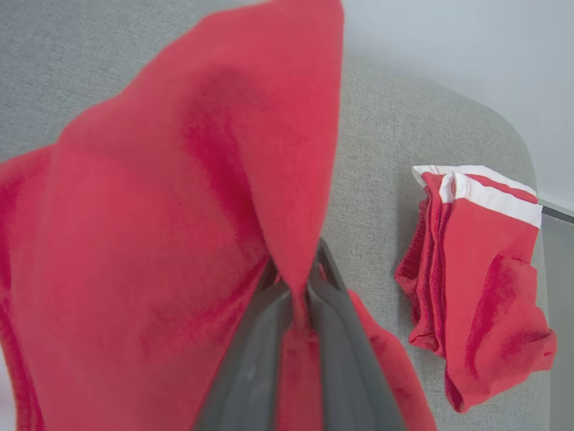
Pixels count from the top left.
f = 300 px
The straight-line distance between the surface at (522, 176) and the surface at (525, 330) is 208 millimetres.
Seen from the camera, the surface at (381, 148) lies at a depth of 262 millimetres.
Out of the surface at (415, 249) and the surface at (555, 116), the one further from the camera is the surface at (555, 116).
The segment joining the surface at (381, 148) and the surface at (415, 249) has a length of 96 millimetres.
